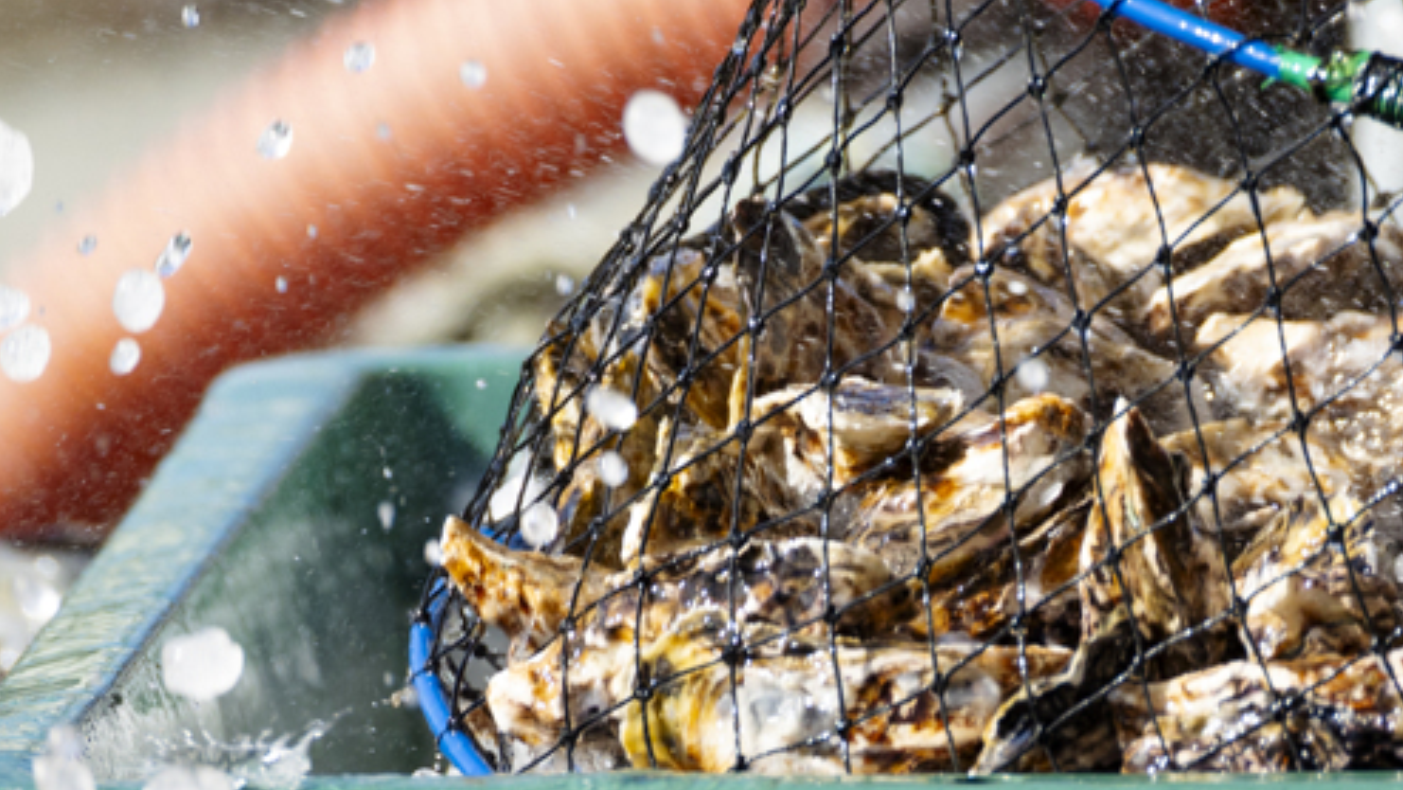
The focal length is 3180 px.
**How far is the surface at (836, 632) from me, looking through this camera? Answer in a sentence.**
In camera coordinates, the surface at (836, 632) has a depth of 846 mm.

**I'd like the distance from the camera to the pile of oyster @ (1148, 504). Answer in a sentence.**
Measured from the camera, the pile of oyster @ (1148, 504) is 844 mm away.

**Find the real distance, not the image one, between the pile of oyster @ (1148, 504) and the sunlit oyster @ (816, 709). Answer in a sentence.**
distance from the pile of oyster @ (1148, 504) to the sunlit oyster @ (816, 709) is roughly 105 mm

